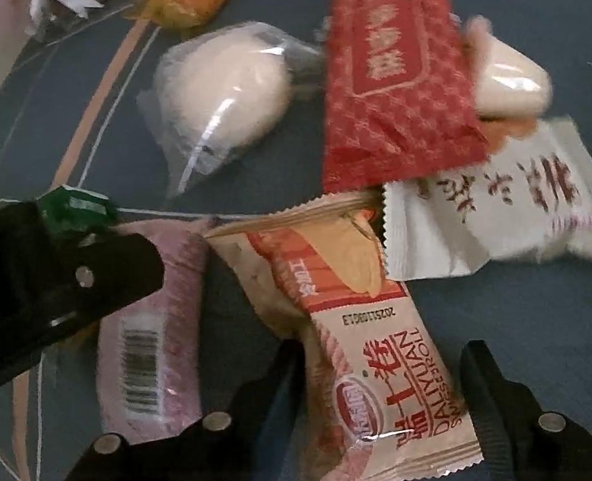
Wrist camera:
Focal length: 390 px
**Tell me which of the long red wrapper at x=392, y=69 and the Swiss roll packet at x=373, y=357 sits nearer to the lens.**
The Swiss roll packet.

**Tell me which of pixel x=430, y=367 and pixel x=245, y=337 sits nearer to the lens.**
Pixel x=430, y=367.

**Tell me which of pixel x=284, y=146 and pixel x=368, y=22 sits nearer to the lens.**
Pixel x=368, y=22.

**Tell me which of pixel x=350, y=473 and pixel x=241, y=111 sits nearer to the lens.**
Pixel x=350, y=473.

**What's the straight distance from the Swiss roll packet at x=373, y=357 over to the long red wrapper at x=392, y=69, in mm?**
99 millimetres.

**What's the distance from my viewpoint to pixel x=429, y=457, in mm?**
90 millimetres.

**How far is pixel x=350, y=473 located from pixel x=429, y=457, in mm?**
23 millimetres.

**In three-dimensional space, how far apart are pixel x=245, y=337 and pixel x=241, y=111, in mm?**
95 millimetres.

